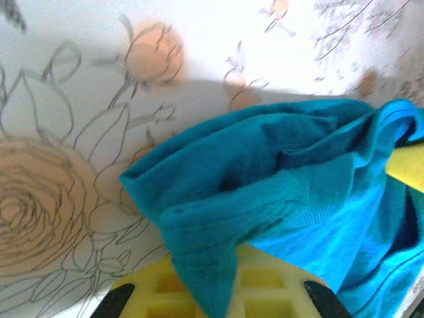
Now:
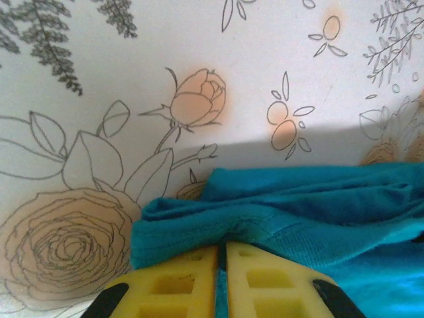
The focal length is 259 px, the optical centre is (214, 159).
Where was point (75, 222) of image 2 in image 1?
[14, 178]
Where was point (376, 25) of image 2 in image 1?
[317, 12]
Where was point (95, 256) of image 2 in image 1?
[38, 223]
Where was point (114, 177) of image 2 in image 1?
[63, 129]
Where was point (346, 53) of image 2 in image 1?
[293, 33]
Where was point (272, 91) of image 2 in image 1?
[228, 59]
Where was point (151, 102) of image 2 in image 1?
[104, 51]
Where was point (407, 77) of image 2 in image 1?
[348, 65]
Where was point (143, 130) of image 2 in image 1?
[95, 80]
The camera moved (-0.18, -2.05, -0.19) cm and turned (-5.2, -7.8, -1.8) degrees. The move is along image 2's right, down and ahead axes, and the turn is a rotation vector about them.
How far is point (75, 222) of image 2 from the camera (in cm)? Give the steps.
Match in image 1: (14, 178)
Lens distortion: small
Corrected for the turn = (14, 178) rotated by (5.2, 7.8, 1.8) degrees = (65, 149)
Disparity in y = 149 - 222 = -73 px
Pixels from centre = 149 - 159 = -10 px
Depth = (focal length * move down - pixels from centre * move ahead) / disparity = (259 * (-2.05) - (-10) * (-0.19)) / (-73) = (-530.95 - 1.9) / (-73) = -532.85 / (-73) = 7.3 cm
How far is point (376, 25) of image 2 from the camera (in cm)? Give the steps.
Match in image 1: (317, 12)
Lens distortion: small
Corrected for the turn = (317, 12) rotated by (5.2, 7.8, 1.8) degrees = (374, -29)
Disparity in y = -29 - 25 = -54 px
Pixels from centre = -29 - 159 = -188 px
Depth = (focal length * move down - pixels from centre * move ahead) / disparity = (259 * (-2.05) - (-188) * (-0.19)) / (-54) = (-530.95 - 35.72) / (-54) = -566.67 / (-54) = 10.5 cm
